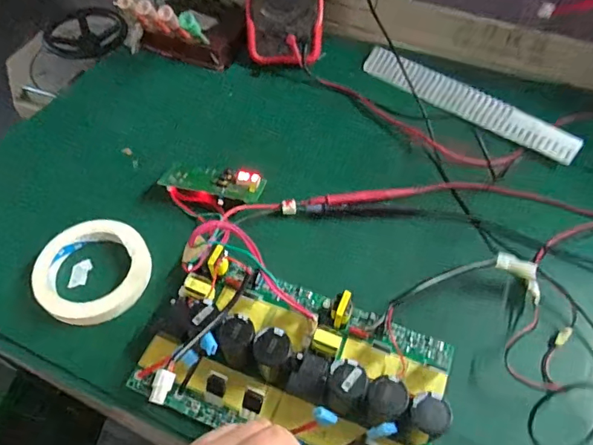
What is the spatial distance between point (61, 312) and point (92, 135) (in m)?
0.21

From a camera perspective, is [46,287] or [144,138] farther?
[144,138]

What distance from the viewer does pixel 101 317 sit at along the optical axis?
41.1cm

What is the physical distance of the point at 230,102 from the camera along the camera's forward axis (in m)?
0.61

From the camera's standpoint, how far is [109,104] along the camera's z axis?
559mm

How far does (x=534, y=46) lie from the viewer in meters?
0.57

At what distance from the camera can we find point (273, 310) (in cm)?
41.8

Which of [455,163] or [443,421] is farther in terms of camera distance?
[455,163]

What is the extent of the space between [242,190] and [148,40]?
296 mm

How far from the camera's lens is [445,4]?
58.8cm

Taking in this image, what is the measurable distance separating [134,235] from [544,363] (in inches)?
15.33

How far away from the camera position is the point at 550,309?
0.42 m

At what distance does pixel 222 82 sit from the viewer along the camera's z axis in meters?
0.61

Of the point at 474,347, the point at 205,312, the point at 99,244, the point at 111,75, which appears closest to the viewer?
the point at 205,312

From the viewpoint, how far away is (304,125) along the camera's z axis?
593 mm

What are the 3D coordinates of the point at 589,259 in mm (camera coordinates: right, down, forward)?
(300, 38, 482)

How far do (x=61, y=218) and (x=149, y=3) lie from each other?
283 millimetres

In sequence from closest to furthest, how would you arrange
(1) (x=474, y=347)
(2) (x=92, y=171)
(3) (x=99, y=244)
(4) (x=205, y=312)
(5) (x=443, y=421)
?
1. (5) (x=443, y=421)
2. (4) (x=205, y=312)
3. (1) (x=474, y=347)
4. (3) (x=99, y=244)
5. (2) (x=92, y=171)

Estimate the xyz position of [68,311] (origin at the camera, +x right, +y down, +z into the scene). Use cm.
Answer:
(-20.2, 7.9, 40.8)

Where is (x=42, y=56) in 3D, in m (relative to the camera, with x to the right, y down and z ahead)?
(-0.506, -0.330, 0.915)

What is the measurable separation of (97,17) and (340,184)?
2.289ft

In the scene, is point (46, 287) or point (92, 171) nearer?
point (46, 287)

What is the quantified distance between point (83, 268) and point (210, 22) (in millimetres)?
381
